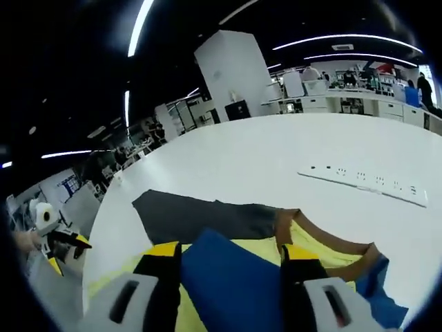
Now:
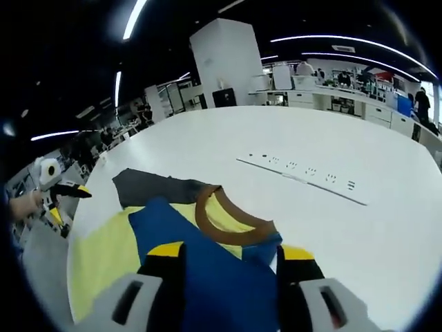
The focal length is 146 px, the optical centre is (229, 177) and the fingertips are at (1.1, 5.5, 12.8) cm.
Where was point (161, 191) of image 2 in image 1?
[209, 221]
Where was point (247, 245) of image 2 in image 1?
[359, 278]
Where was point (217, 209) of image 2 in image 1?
[309, 241]
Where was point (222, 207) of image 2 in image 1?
[312, 237]
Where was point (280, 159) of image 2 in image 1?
[346, 170]
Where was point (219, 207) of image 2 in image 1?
[310, 238]
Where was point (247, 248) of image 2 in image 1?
[360, 281]
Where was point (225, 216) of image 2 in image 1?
[321, 248]
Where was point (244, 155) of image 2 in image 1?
[304, 169]
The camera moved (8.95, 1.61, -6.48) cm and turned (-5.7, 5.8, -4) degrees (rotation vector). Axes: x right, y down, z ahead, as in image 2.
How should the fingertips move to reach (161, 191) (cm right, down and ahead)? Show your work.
Same point in image 1: (209, 221)
Lens distortion: too large to triangulate
Depth ≈ 28.9 cm
Right of the camera ≈ -14.5 cm
Down from the camera ≈ 3.0 cm
From the fingertips = (right, down, depth) - fingertips = (-14.5, 3.0, 28.9) - (1.1, 5.5, 12.8) = (-15.6, -2.5, 16.1) cm
Is that point where the fingertips would close? no
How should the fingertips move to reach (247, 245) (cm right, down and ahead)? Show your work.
Same point in image 1: (359, 278)
Lens distortion: too large to triangulate
Depth ≈ 15.6 cm
Right of the camera ≈ 2.1 cm
Down from the camera ≈ 8.0 cm
From the fingertips = (right, down, depth) - fingertips = (2.1, 8.0, 15.6) - (1.1, 5.5, 12.8) = (1.0, 2.5, 2.8) cm
Is that point where the fingertips would close? no
